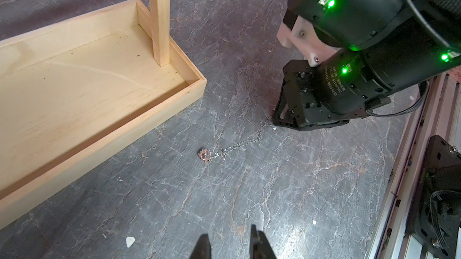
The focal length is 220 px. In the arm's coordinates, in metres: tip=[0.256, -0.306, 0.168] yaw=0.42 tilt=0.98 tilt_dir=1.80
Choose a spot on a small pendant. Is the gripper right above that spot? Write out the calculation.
Small pendant: pixel (204, 154)
Going straight down, the gripper lands at: (192, 241)
Offset right in the picture ≈ 0.008 m
Offset up in the picture ≈ 0.092 m
Picture right, in the arm's axes = (cos(yaw), sin(yaw)) = (cos(0.42), sin(0.42)) = (0.913, 0.408)
Picture up, in the arm's axes = (-sin(yaw), cos(yaw)) = (-0.408, 0.913)
Move = offset right × picture right + offset up × picture up = 0.008 × (0.913, 0.408) + 0.092 × (-0.408, 0.913) = (-0.030, 0.087) m
New position = tip + move = (0.256, -0.306) + (-0.030, 0.087) = (0.226, -0.219) m
Length of the move = √((-0.030)² + 0.087²) = 0.092 m
Lined up (within 0.02 m)? 0.092 ≥ 0.02, so no
